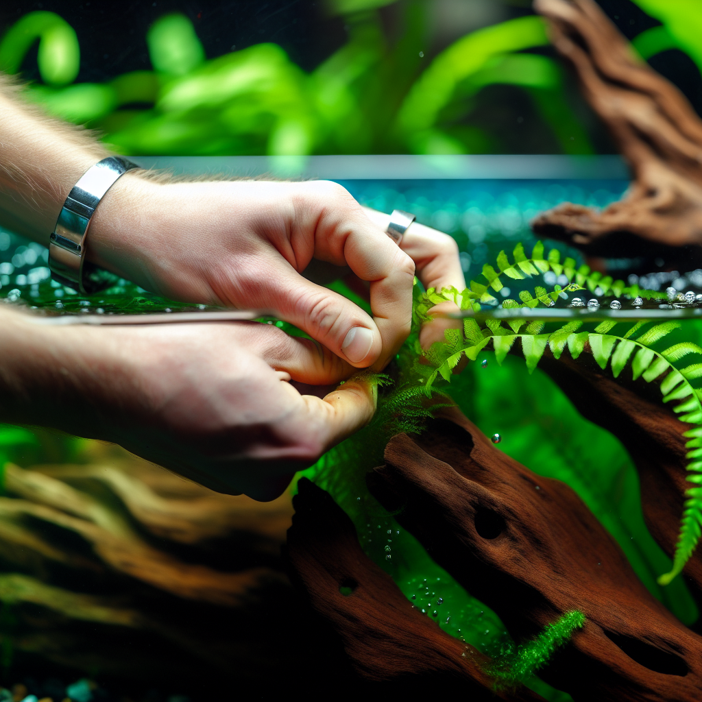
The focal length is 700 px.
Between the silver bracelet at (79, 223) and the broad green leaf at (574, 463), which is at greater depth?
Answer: broad green leaf
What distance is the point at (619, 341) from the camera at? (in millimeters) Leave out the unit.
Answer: 295
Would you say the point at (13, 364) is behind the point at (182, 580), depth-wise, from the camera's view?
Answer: no
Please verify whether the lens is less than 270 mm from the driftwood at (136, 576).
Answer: no
